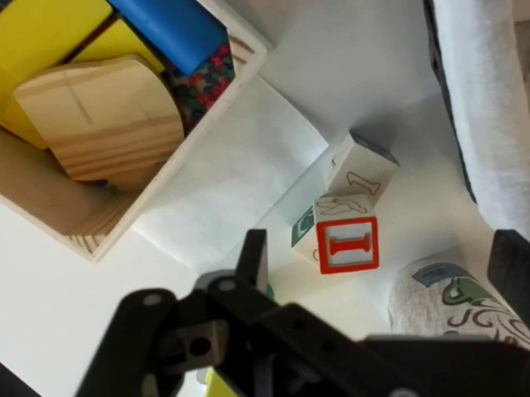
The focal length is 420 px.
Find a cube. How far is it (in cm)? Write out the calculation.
Pixel: (344, 216)
Edge pixels: (342, 195), (351, 271)
Size in the image = sqrt((351 - 342)^2 + (271 - 195)^2) = 77 px
True size ≈ 3.9 cm
Depth = focal length * true size / size in the image = 420 * 3.9 / 77 = 21.3 cm
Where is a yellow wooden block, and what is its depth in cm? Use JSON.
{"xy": [39, 29], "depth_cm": 19.3}
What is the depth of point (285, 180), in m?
0.25
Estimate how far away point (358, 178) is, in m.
0.22
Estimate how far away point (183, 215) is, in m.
0.26
